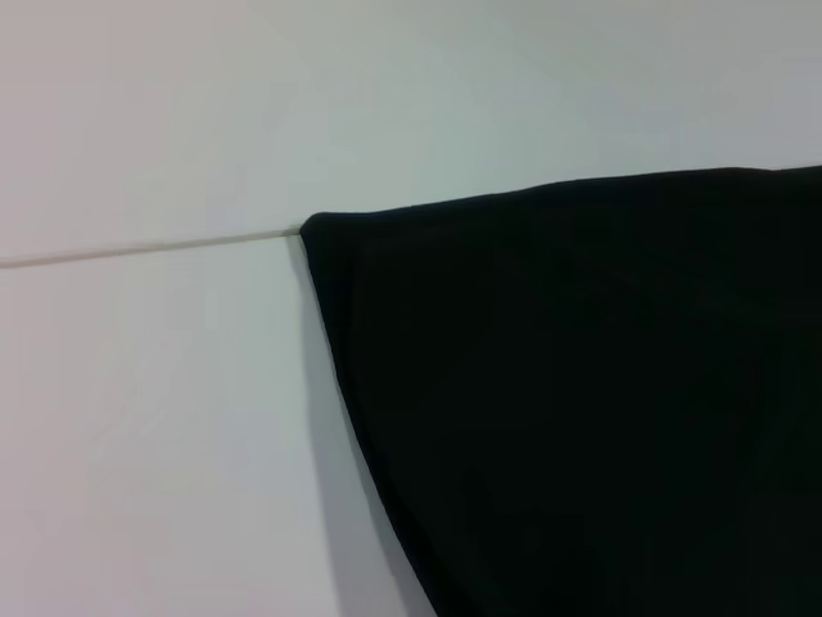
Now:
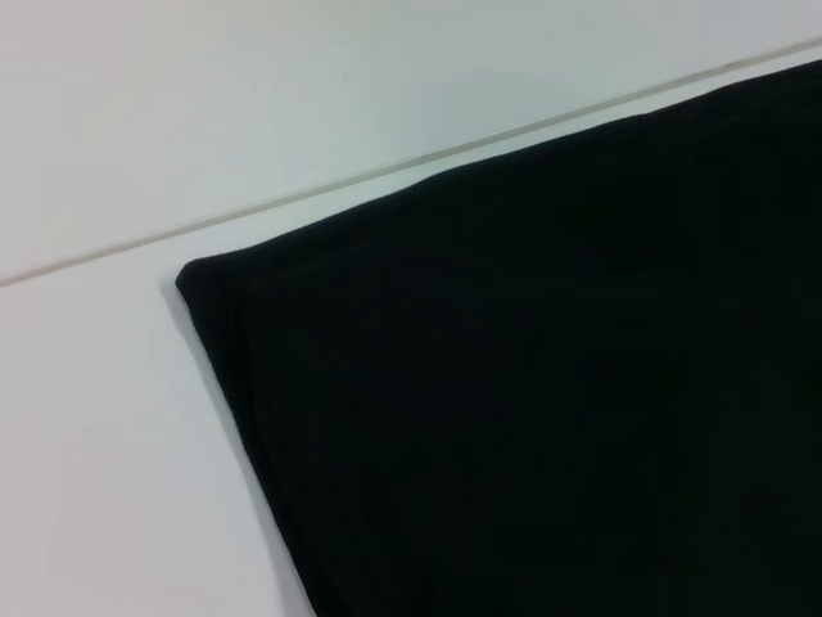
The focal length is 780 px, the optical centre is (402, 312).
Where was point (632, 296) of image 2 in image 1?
[776, 362]
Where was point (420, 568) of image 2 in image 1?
[548, 585]
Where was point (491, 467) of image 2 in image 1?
[624, 501]
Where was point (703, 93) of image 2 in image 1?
out of view
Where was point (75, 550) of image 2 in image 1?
[217, 503]
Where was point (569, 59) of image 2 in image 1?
[724, 132]
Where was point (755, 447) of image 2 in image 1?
out of view
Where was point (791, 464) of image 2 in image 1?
out of view
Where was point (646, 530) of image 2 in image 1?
[777, 592]
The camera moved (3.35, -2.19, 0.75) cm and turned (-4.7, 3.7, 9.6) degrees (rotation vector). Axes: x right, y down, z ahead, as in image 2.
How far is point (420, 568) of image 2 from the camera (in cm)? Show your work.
Match in image 1: (548, 585)
Lens distortion: small
Corrected for the turn = (548, 585) rotated by (4.7, -3.7, -9.6) degrees = (530, 490)
Disparity in x = 530 - 420 = 110 px
Pixels from centre = 530 - 402 = 128 px
Depth = (focal length * move right - pixels from centre * move ahead) / disparity = (780 * 3.35 - 128 * 0.75) / 110 = (2613 - 96) / 110 = 2517 / 110 = 22.9 cm
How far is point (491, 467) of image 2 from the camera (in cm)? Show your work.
Match in image 1: (624, 501)
Lens distortion: small
Corrected for the turn = (624, 501) rotated by (4.7, -3.7, -9.6) degrees = (590, 398)
Disparity in x = 590 - 491 = 99 px
Pixels from centre = 590 - 402 = 188 px
Depth = (focal length * move right - pixels from centre * move ahead) / disparity = (780 * 3.35 - 188 * 0.75) / 99 = (2613 - 141) / 99 = 2472 / 99 = 25.0 cm
